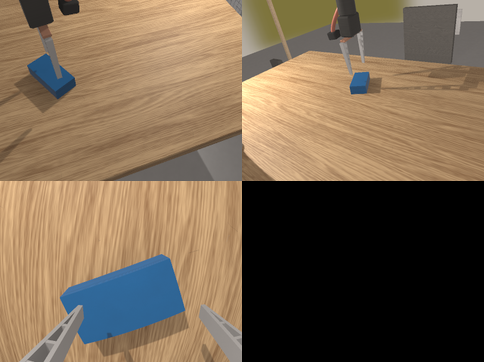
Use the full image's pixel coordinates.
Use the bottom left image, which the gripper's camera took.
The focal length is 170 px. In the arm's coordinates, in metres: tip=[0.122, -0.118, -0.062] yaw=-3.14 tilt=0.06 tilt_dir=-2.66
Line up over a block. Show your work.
Block: pixel (125, 299)
Where the gripper would land: (138, 296)
Error right in the picture ~ -0.011 m
Error up in the picture ~ -0.003 m
Picture right, in the arm's axes = (cos(yaw), sin(yaw)) = (cos(-3.14), sin(-3.14)) = (-1.000, -0.002)
Picture up, in the arm's axes = (-sin(yaw), cos(yaw)) = (0.002, -1.000)
Move = error right * picture right + error up * picture up = -0.011 * (-1.000, -0.002) + (-0.003) * (0.002, -1.000) = (0.011, 0.003) m
Target = tip + move = (0.122, -0.118) + (0.011, 0.003) = (0.133, -0.115) m
Length of the move = sqrt(0.011**2 + 0.003**2) = 0.011 m
Lined up before moving (within 0.02 m)? 0.011 < 0.02, so yes
